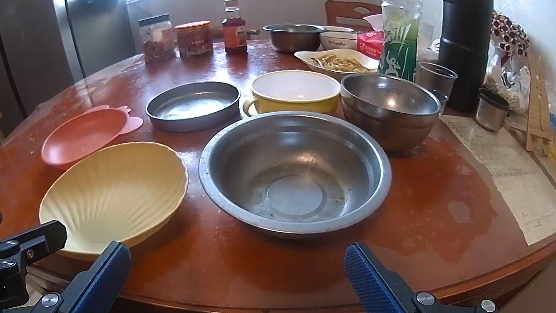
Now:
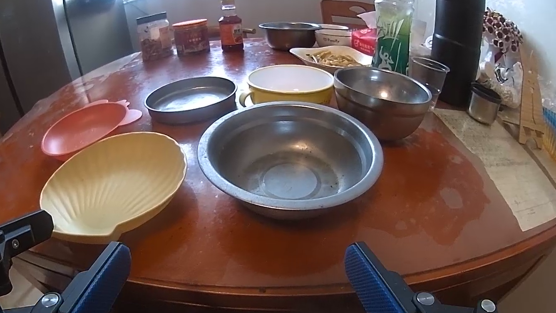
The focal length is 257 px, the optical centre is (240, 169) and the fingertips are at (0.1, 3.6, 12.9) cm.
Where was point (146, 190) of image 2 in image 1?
[147, 204]
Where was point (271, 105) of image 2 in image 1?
[275, 115]
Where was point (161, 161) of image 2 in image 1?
[162, 173]
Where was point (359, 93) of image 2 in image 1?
[367, 103]
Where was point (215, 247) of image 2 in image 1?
[218, 265]
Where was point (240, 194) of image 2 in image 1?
[243, 216]
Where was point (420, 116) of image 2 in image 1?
[429, 127]
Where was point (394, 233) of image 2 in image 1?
[401, 251]
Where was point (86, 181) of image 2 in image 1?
[87, 193]
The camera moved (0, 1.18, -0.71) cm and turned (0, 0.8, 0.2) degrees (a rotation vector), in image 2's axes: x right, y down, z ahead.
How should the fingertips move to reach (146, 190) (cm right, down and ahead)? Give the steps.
Same point in image 1: (147, 204)
Lens distortion: small
Without the rotation = (147, 204) rotated by (0, -0.8, -0.2) degrees = (143, 205)
Disparity in y = 205 - 190 = 15 px
Pixels from centre = 205 - 169 = 36 px
Depth = (focal length × move down - pixels from centre × move ahead) / disparity = (257 × 1.18 - 36 × (-0.71)) / 15 = (303.26 - (-25.56)) / 15 = 328.82 / 15 = 21.9 cm
Right of the camera ≈ -8.4 cm
Down from the camera ≈ 1.9 cm
From the fingertips = (right, down, depth) - fingertips = (-8.4, 1.9, 21.9) - (0.1, 3.6, 12.9) = (-8.5, -1.7, 9.0) cm
Between the fingers? no
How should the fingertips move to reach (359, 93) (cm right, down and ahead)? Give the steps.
Same point in image 1: (367, 103)
Lens distortion: too large to triangulate
Estimated depth ≈ 21.9 cm
Right of the camera ≈ 11.4 cm
Down from the camera ≈ -7.2 cm
From the fingertips = (right, down, depth) - fingertips = (11.4, -7.2, 21.9) - (0.1, 3.6, 12.9) = (11.3, -10.8, 9.0) cm
Between the fingers? no
